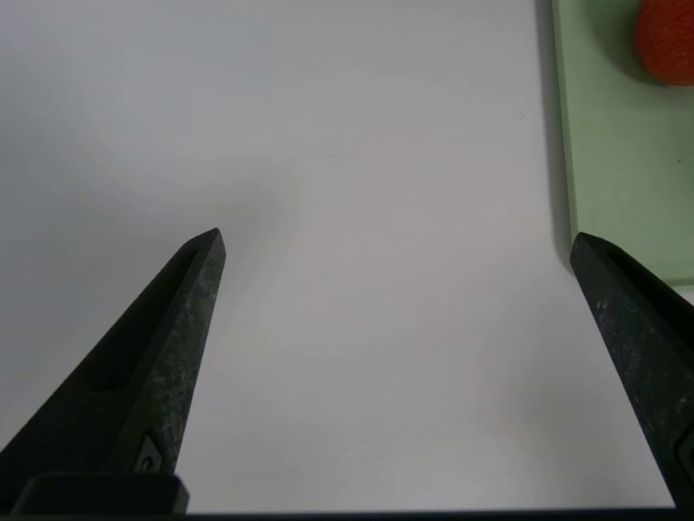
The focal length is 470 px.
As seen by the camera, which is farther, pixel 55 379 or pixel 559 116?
pixel 559 116

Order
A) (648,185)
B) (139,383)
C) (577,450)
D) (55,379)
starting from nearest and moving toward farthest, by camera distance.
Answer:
(139,383) < (55,379) < (577,450) < (648,185)

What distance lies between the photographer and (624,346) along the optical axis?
98 mm

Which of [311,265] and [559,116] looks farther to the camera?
[559,116]

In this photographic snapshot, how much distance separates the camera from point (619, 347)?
0.327ft

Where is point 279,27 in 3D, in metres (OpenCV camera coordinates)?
(-0.041, -0.143, 0.288)

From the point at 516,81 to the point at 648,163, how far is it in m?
0.105

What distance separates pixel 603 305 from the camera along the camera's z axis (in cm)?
10.6

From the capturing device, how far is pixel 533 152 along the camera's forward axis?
0.970ft

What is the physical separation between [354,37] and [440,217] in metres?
0.125

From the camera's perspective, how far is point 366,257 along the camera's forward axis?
11.01 inches

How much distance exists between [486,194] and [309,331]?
5.44 inches

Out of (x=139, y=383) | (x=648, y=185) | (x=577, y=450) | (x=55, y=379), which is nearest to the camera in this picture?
(x=139, y=383)

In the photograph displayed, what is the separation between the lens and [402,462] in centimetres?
27.0

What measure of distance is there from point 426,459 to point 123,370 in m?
0.231

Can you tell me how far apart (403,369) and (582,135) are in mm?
191

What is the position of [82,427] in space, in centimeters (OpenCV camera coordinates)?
(-3.9, 2.4, 6.9)

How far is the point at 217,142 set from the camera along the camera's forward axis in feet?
0.913

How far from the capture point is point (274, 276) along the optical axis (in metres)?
0.274

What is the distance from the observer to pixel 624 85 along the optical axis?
305 mm

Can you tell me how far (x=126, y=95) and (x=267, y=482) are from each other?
0.237 m

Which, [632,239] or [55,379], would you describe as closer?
[55,379]

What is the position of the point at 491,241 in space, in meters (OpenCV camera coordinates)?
(0.090, -0.012, 0.287)
